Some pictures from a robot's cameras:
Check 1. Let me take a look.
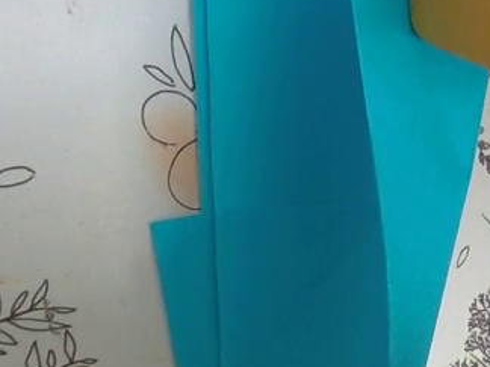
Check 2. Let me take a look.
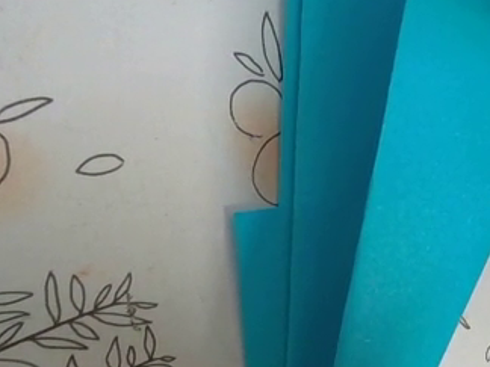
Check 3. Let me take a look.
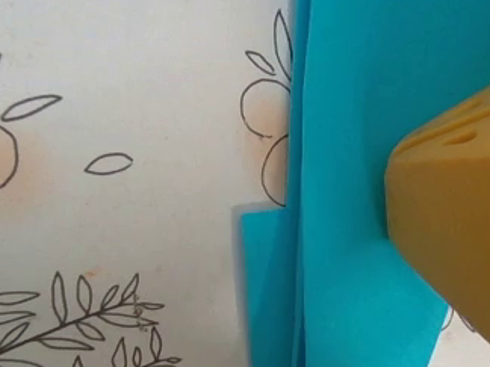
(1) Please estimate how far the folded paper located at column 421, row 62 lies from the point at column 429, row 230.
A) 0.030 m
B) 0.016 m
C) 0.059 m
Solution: A)
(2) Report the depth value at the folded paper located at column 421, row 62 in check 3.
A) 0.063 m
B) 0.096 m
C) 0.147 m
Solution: B)
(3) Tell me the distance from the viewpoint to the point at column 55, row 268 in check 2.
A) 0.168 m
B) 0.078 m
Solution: B)
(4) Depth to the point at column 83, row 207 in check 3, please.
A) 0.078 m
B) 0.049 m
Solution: A)
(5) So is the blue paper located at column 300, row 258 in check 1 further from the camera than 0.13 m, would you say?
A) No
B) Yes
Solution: A)
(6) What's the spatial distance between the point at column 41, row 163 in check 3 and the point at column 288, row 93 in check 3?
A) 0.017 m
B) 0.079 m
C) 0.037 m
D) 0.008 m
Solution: C)
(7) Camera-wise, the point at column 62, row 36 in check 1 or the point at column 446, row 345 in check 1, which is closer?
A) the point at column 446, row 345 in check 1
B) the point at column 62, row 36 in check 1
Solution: B)
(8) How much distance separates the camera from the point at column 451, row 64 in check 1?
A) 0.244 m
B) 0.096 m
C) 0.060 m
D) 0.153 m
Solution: B)
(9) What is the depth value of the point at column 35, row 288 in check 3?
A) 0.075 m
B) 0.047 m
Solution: A)
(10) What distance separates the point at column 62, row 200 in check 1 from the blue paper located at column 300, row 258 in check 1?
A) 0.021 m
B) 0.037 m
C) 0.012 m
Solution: B)
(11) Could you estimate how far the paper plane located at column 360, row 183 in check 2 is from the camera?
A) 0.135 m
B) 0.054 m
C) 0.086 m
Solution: C)
